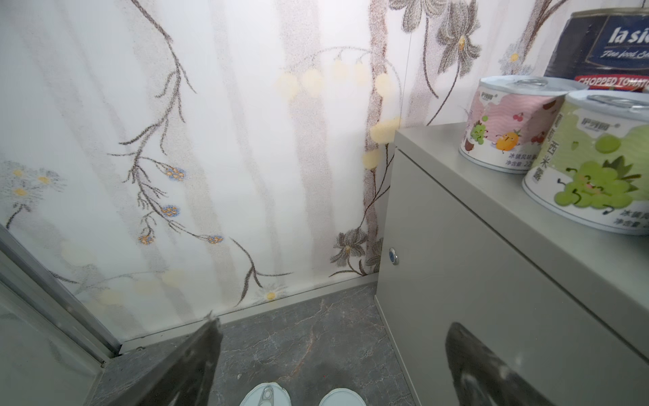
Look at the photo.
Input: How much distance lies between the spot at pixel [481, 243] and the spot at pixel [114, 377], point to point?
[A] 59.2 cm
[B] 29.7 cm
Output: [A]
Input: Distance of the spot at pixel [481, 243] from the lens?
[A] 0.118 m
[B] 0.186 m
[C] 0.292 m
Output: [B]
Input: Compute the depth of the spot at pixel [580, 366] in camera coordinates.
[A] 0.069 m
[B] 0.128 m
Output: [B]
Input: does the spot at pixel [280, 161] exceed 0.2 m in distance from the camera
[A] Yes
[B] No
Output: [A]
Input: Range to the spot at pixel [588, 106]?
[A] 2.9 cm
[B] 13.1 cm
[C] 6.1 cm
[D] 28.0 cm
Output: [B]
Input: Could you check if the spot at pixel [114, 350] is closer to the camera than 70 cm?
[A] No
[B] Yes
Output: [B]
